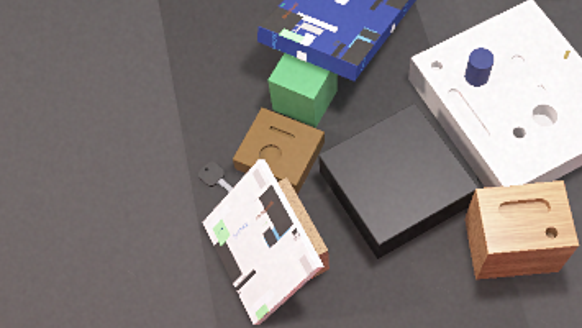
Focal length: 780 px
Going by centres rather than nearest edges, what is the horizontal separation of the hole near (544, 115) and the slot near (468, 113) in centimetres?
7 centimeters
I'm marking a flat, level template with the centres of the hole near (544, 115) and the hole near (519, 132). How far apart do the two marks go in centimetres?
3 centimeters
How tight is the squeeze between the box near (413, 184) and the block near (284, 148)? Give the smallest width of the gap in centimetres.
1 centimeter
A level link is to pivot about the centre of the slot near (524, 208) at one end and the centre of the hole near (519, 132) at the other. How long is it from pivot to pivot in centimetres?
9 centimeters
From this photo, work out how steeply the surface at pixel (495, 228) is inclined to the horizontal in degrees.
0 degrees
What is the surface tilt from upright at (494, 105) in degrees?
90 degrees
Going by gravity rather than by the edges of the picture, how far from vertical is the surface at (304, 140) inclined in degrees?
90 degrees
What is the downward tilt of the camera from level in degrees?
63 degrees
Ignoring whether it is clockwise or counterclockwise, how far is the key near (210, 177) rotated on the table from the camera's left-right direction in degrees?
44 degrees
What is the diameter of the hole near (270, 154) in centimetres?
2 centimeters
